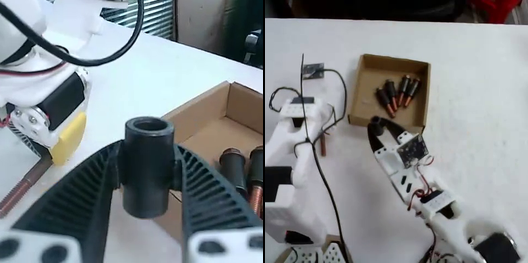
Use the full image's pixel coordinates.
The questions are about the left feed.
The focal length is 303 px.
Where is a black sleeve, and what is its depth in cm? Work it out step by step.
Position in the image: (147, 165)
Edges: (120, 165), (174, 169)
Span in the image = sqrt((174 - 120)^2 + (169 - 165)^2) = 54 px
Physical span ≈ 2.2 cm
Distance = focal length * physical span / span in the image = 303 * 2.2 / 54 = 12.3 cm
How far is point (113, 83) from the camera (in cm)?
35.6
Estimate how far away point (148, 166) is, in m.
0.118
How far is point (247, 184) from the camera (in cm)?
22.6
